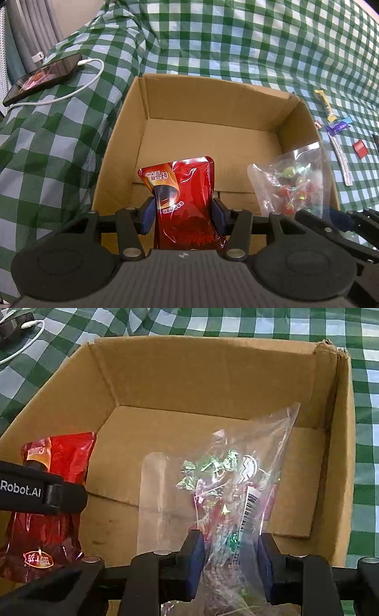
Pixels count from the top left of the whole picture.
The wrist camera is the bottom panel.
the open cardboard box near (209,366) distance from lens (inches) = 12.4
the spot at pixel (327,587) z-depth (inches) = 2.8
the open cardboard box near (209,366)–the spot at pixel (276,533) distance (inches) = 6.8
camera range to the spot at pixel (277,536) (inches) = 10.0
